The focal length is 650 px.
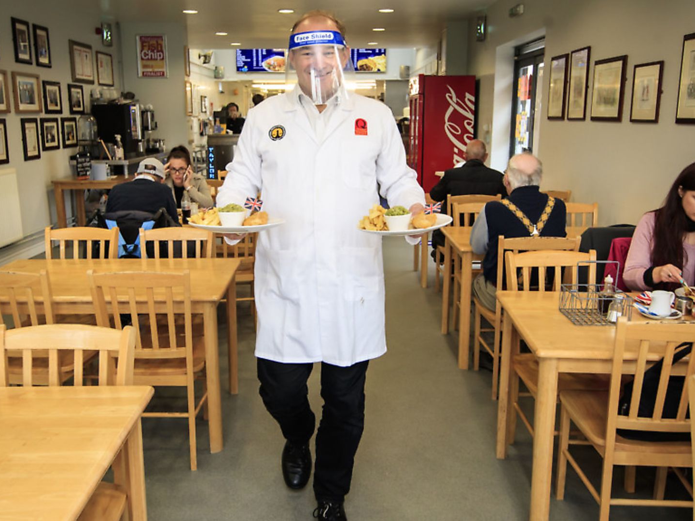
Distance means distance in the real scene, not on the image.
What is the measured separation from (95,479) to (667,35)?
4372 mm

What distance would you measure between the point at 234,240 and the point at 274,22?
8195mm

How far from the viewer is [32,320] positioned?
8.23ft

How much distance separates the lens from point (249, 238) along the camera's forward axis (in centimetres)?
472

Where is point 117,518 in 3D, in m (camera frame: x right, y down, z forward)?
(-0.62, 0.69, 1.70)

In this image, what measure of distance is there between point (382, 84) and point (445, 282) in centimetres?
1457

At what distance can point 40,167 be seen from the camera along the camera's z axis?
23.9ft

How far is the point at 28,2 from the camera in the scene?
22.8 ft

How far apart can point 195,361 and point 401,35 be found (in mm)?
10050

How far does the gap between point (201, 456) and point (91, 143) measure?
6470mm

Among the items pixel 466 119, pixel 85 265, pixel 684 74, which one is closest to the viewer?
pixel 85 265

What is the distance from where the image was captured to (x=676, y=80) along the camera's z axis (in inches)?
162

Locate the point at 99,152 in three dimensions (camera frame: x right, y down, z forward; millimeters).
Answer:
(-3270, -1429, 8389)

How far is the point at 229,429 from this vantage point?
124 inches

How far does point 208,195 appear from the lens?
5.25 meters

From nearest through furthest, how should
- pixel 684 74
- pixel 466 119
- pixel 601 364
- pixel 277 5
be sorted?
pixel 601 364
pixel 684 74
pixel 277 5
pixel 466 119

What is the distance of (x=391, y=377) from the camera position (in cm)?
383

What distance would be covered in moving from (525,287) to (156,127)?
8.14 metres

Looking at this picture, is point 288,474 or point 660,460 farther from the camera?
point 288,474

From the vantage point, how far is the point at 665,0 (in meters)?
4.29

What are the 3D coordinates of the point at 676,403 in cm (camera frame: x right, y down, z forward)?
(104, 45, 208)

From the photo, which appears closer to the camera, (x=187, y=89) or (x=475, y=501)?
(x=475, y=501)

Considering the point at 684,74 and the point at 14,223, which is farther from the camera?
the point at 14,223
